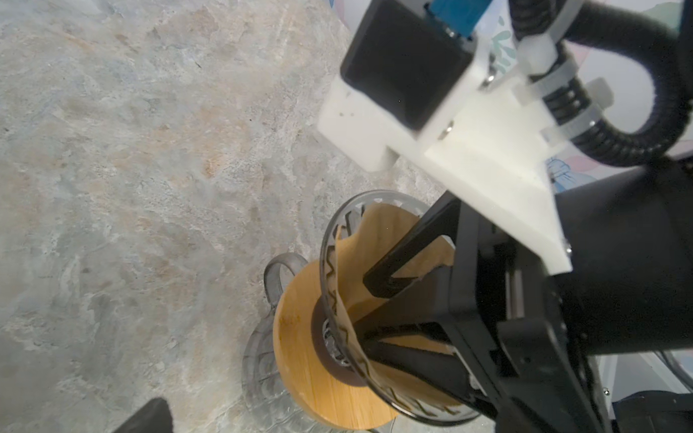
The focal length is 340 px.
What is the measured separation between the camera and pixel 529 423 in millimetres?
80

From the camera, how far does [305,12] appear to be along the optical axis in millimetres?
574

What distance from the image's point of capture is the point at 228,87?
41.5cm

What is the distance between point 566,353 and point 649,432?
0.294 meters

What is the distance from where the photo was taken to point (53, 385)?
217mm

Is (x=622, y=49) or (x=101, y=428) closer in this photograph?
(x=622, y=49)

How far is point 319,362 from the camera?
193mm

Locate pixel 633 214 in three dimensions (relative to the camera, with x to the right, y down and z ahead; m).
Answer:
(0.087, -0.001, 0.105)

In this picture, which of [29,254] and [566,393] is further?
[29,254]

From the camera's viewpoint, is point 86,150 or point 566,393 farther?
point 86,150

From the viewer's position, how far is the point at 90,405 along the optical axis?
0.221 meters

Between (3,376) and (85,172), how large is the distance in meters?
0.155

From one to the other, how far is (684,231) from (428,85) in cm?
8.0

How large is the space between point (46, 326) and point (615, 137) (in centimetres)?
32.9

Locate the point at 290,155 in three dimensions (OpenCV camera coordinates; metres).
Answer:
(-0.069, -0.069, 0.409)

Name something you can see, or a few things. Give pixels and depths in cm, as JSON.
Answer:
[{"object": "brown paper coffee filter", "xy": [378, 230], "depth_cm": 19.4}]

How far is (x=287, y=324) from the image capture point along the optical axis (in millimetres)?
196

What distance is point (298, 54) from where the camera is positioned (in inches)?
20.11
